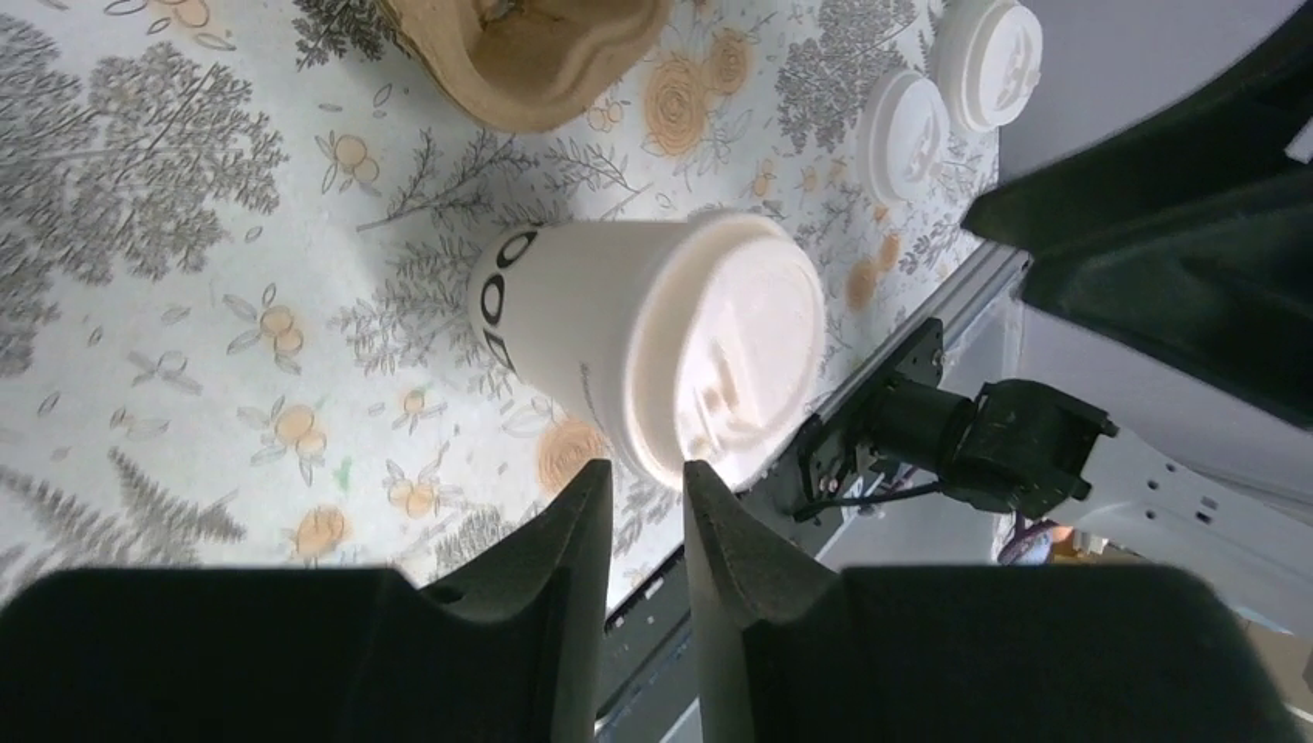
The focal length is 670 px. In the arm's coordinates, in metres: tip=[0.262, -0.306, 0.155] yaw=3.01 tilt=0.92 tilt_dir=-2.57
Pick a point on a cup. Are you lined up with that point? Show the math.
Cup: at (654, 318)
Where the gripper would land if lowered vertically: (384, 341)
Error right in the picture: about 0.027 m
Error up in the picture: about 0.025 m
Picture right, in the arm's axes = (cos(yaw), sin(yaw)) = (cos(3.01), sin(3.01)) = (-0.991, 0.131)
Picture up, in the arm's axes = (-sin(yaw), cos(yaw)) = (-0.131, -0.991)
Move = error right * picture right + error up * picture up = 0.027 * (-0.991, 0.131) + 0.025 * (-0.131, -0.991) = (-0.030, -0.021) m
Goal = tip + move = (0.262, -0.306) + (-0.030, -0.021) = (0.232, -0.327) m
Distance to move = sqrt((-0.030)^2 + (-0.021)^2) = 0.037 m
Lined up (within 0.02 m)? 0.037 >= 0.02, so no
